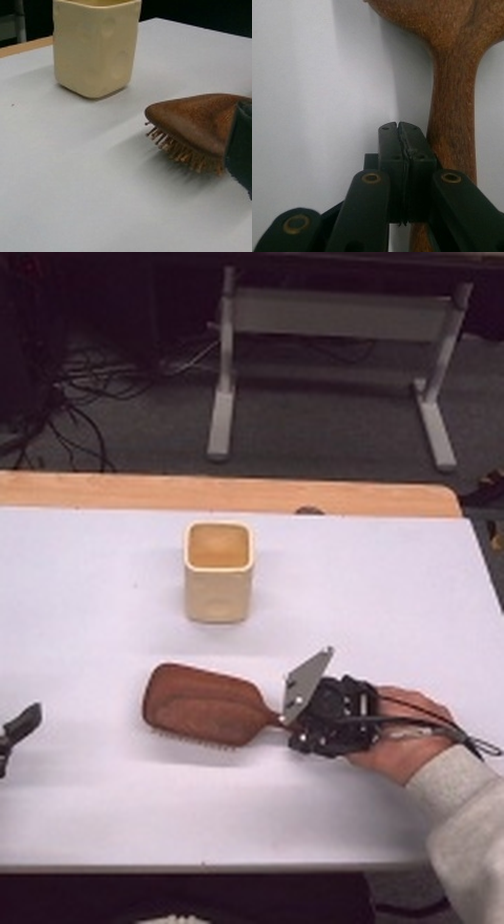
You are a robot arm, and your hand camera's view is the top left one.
[INFO] the surface at (46, 11) camera range: 195 cm
[INFO] lens-to-cup at (95, 43) distance: 30 cm
[INFO] which nearer the surface at (128, 61) or the surface at (46, 156): the surface at (46, 156)
[INFO] the surface at (234, 3) vs the surface at (246, 208) farther: the surface at (234, 3)
[INFO] distance from the cup at (95, 43) to the surface at (46, 11): 187 cm
[INFO] Distance (the surface at (234, 3), the surface at (128, 61)): 70 cm
